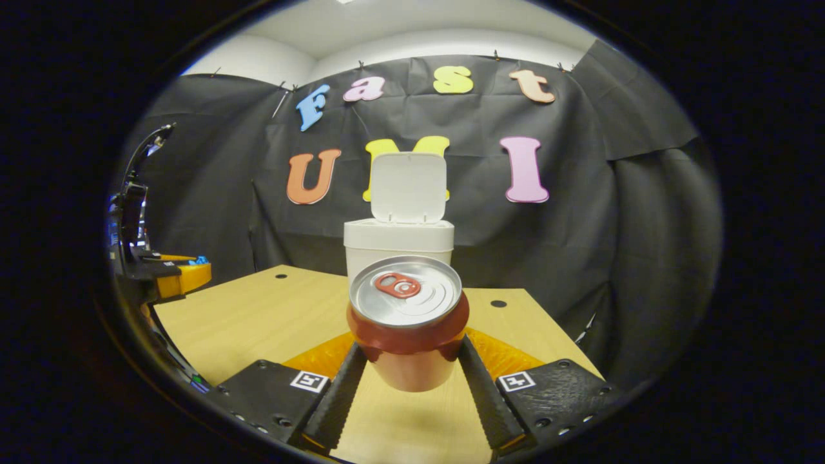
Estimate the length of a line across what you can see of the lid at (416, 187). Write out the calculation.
True size ≈ 18.6 cm
Opposite edges: (370, 187), (445, 187)
Size in pixels = 445 − 370 = 75 px
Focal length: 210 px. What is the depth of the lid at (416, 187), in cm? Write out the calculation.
Distance from the camera = focal length × true size ÷ size in pixels = 210 × 18.6 ÷ 75 = 52.1 cm
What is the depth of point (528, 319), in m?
0.459
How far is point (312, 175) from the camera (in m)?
0.834
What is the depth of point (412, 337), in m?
0.085
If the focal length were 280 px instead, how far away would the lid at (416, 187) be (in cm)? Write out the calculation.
Distance from the camera = focal length × true size ÷ size in pixels = 280 × 18.6 ÷ 75 = 69.4 cm
